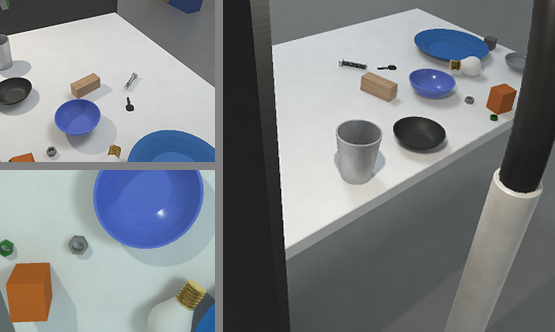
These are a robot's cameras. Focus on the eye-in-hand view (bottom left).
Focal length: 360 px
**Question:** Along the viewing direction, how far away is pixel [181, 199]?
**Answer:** Roughly 37.9 centimetres from the viewpoint.

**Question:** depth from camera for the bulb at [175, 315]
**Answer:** The bulb at [175, 315] sits about 39.8 centimetres away.

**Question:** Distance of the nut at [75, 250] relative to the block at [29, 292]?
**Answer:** Looks like 7.0 centimetres.

